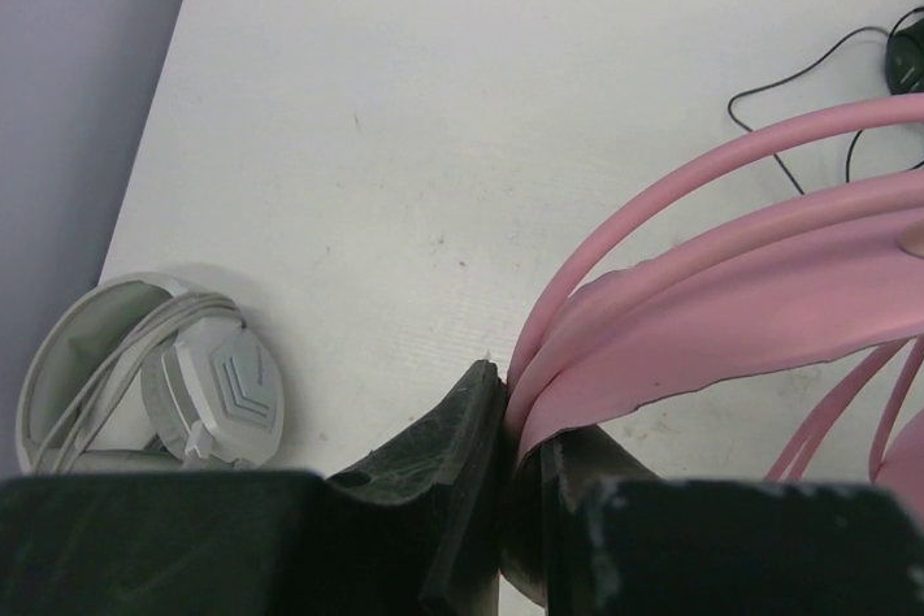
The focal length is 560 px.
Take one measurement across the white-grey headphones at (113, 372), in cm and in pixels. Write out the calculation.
True size ≈ 19.3 cm
Endpoints: (27, 374), (275, 369)
Size in pixels = √((275 − 27)² + (374 − 369)²) = 248 px
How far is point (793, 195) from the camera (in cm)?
45.3
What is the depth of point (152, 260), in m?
0.48
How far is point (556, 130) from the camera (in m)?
0.47
